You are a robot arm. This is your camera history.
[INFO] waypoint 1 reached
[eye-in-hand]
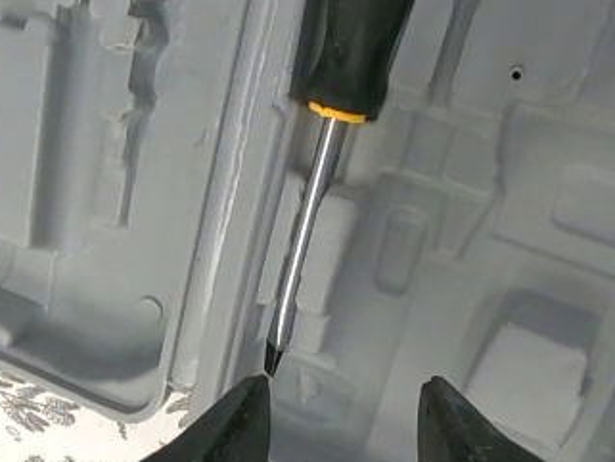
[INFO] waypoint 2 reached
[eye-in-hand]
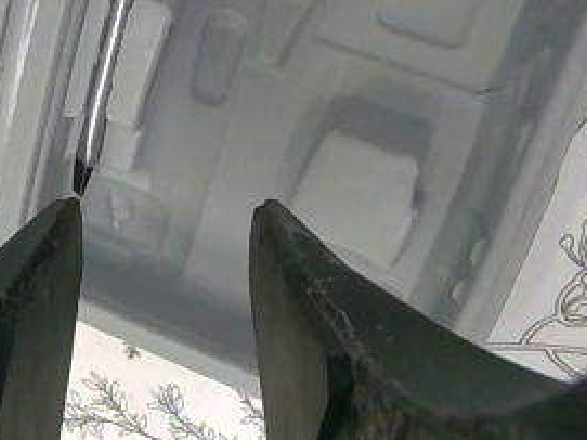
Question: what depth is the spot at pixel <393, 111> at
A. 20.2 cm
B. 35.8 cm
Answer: A.

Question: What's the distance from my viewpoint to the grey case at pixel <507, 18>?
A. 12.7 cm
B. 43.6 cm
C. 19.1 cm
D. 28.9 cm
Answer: C.

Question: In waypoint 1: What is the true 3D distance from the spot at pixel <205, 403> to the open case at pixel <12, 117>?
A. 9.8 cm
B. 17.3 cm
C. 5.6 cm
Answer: A.

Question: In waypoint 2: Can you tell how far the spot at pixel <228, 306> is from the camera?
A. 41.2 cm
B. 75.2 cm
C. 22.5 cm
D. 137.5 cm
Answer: C.

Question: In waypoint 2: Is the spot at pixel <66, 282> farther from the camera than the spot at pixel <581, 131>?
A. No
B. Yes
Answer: A.

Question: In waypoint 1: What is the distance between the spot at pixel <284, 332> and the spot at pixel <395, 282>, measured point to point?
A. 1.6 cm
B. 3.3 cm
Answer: B.

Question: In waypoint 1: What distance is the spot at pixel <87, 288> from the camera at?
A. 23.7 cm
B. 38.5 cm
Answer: A.

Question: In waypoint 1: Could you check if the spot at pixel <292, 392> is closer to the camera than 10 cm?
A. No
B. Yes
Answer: A.

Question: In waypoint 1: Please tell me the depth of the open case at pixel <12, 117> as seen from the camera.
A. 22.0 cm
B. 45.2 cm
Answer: A.

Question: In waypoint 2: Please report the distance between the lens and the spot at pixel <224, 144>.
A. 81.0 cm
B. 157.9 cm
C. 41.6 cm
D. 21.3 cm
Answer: D.

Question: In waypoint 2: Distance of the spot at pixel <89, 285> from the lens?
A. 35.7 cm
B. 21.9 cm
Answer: B.

